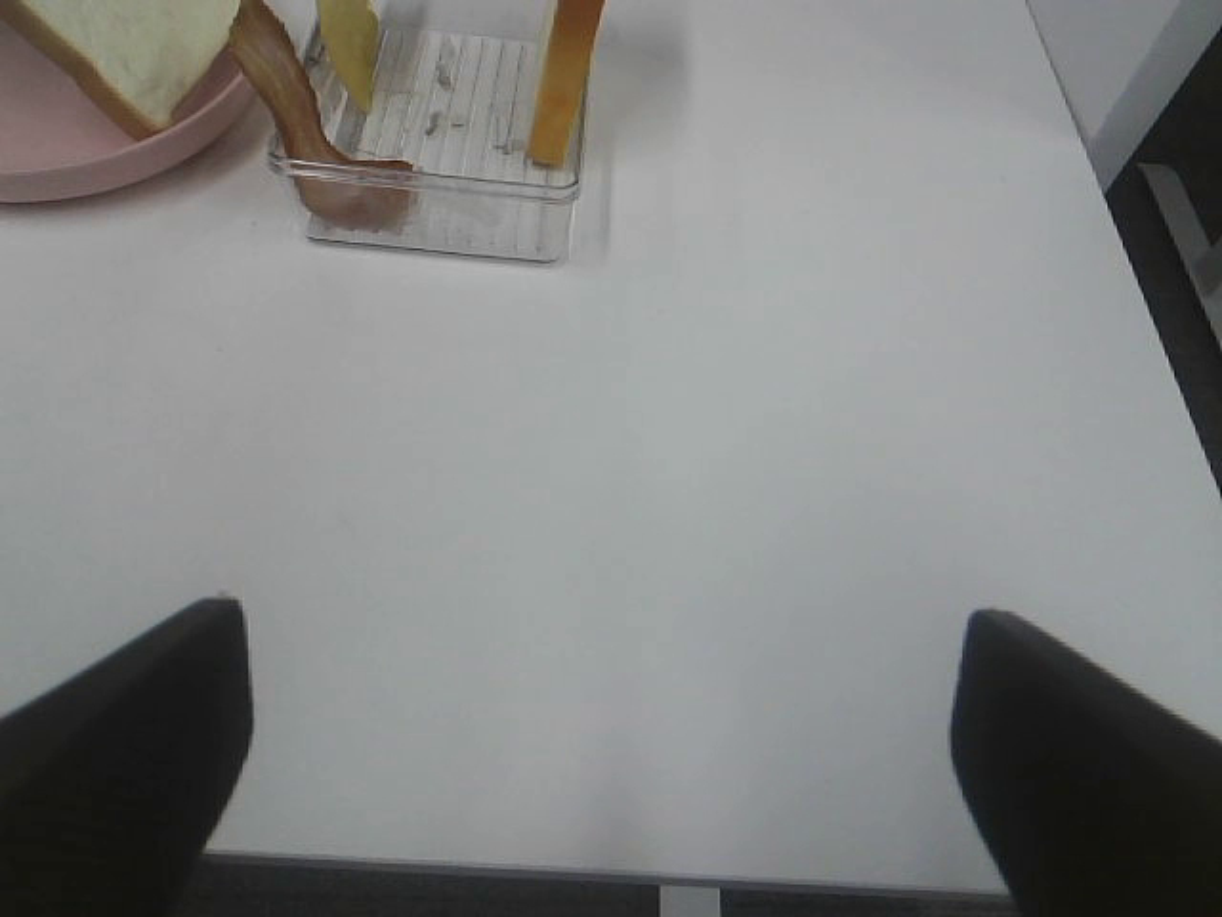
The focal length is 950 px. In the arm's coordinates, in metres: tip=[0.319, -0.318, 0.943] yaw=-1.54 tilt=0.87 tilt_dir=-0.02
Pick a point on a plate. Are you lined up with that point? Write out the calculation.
Plate: pixel (62, 148)
Going straight down, the gripper lands at: (561, 844)
Offset right in the image ≈ -0.234 m
Offset up in the image ≈ 0.298 m
Image right, in the arm's axes = (cos(yaw), sin(yaw)) = (cos(-1.54), sin(-1.54)) = (0.031, -1.000)
Image up, in the arm's axes = (-sin(yaw), cos(yaw)) = (1.000, 0.031)
Move = offset right * image right + offset up * image up = -0.234 * (0.031, -1.000) + 0.298 * (1.000, 0.031) = (0.291, 0.243) m
Target = tip + move = (0.319, -0.318) + (0.291, 0.243) = (0.610, -0.075) m
Length of the move = sqrt(0.291^2 + 0.243^2) = 0.379 m
Lined up (within 0.02 m)? 0.379 >= 0.02, so no
